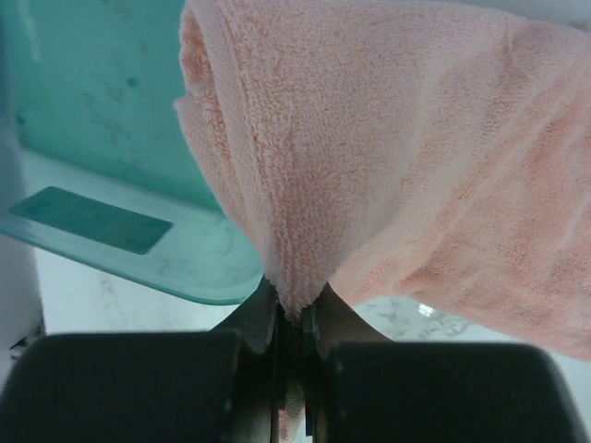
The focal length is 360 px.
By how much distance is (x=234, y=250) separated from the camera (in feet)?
1.120

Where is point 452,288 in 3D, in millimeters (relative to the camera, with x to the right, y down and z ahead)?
(114, 49, 272)

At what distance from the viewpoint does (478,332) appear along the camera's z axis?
1.032 feet

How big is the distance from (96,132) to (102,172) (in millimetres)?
37

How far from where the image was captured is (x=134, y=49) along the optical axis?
0.938ft

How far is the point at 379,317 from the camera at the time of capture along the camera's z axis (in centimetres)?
33.2

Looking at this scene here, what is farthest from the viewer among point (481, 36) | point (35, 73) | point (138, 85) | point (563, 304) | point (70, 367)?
point (35, 73)

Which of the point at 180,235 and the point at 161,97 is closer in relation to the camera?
the point at 161,97

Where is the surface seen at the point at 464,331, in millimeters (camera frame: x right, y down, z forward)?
(144, 96, 318)

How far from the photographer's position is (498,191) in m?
0.243

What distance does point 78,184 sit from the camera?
1.114 feet

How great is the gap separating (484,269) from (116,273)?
27.3 cm

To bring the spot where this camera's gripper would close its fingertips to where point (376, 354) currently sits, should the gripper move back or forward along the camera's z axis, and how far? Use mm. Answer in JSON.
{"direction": "back", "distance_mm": 115}

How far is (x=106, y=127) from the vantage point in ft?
1.047

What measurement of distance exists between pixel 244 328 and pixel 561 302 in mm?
281

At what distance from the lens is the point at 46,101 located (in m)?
0.325

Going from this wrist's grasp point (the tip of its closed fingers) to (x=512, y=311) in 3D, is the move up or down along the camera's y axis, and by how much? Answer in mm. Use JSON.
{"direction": "down", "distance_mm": 49}

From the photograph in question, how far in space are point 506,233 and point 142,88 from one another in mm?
303

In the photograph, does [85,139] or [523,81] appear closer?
[523,81]

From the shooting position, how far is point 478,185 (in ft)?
0.777

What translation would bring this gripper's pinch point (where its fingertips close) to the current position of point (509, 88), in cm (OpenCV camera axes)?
(12.4, -9.8, 6.1)

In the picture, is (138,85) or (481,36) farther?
(138,85)

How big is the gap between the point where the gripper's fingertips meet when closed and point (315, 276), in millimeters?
40

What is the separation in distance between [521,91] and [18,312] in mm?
608

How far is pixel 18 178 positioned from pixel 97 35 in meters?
0.183

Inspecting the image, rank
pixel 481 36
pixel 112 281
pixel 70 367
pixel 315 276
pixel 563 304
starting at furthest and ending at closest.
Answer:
pixel 112 281 → pixel 563 304 → pixel 481 36 → pixel 315 276 → pixel 70 367

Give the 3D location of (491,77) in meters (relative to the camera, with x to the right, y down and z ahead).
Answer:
(0.110, -0.084, 0.207)
